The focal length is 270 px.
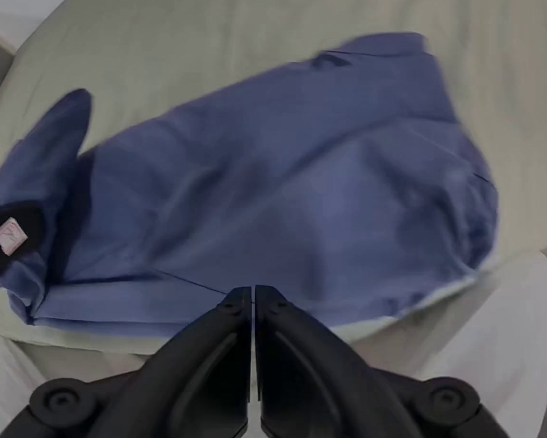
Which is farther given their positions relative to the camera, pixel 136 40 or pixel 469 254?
pixel 136 40

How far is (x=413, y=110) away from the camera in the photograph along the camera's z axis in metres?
0.156

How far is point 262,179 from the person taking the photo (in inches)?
6.91

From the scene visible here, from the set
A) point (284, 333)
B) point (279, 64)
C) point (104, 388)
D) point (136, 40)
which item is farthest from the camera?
point (136, 40)

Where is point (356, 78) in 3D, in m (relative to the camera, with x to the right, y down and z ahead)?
(0.061, -0.097, 0.170)

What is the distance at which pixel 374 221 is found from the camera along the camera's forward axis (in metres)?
0.152

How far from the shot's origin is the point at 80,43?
1.196 feet

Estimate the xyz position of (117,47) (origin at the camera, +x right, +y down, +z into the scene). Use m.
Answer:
(-0.233, -0.252, 0.306)

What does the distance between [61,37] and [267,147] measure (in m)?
0.709

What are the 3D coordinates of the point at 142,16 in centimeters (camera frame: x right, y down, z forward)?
(-20.4, -31.3, 31.0)

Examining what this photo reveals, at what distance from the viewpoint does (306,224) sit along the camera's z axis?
0.160 metres

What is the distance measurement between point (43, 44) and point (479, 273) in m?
1.029

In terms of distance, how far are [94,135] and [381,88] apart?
0.308 metres

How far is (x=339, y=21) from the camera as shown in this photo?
20.7 centimetres

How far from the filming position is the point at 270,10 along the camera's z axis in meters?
0.233

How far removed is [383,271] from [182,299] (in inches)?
5.16

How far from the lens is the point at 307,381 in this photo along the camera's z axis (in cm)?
6.6

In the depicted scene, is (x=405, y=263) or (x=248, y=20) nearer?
(x=405, y=263)

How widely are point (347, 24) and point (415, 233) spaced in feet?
0.647

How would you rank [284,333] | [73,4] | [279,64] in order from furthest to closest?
[73,4] → [279,64] → [284,333]

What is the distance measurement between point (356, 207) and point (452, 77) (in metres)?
0.140

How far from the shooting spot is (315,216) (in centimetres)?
15.9

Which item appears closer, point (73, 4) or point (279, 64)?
point (279, 64)
